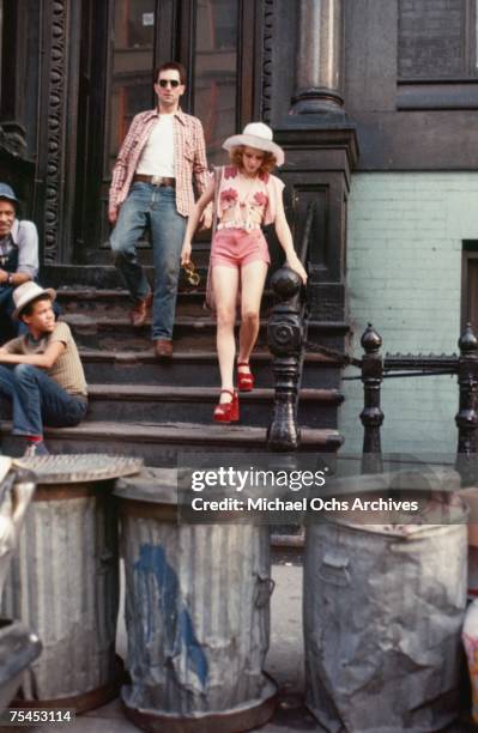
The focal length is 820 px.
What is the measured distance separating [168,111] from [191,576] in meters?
4.43

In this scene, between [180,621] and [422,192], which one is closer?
[180,621]

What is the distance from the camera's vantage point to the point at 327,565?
298 cm

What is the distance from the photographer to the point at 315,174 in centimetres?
663

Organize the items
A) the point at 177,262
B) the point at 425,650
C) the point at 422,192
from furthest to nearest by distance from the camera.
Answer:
the point at 422,192 → the point at 177,262 → the point at 425,650

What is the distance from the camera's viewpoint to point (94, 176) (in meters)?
8.02

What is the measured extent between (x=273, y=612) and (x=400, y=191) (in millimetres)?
4383

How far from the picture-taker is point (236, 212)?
17.6ft

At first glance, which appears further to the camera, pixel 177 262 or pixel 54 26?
pixel 54 26

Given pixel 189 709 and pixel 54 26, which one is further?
pixel 54 26

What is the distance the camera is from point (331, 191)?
662 centimetres

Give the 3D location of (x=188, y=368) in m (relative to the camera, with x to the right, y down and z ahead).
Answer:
(-0.38, 0.01, 6.13)

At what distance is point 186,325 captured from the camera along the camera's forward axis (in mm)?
6402

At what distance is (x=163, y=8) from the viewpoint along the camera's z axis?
7.98 metres

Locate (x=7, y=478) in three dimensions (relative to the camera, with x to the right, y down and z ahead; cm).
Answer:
(-74, 36, 263)

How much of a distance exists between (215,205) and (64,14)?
3.46 meters

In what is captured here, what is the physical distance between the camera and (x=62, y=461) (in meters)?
3.21

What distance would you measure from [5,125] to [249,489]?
5641mm

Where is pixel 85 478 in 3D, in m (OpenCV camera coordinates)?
(-0.56, 0.41, 2.98)

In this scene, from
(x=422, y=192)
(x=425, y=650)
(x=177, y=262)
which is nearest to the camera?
(x=425, y=650)

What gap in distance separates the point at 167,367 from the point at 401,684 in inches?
143

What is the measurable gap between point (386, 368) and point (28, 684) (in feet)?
10.5

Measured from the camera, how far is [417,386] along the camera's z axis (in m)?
7.03
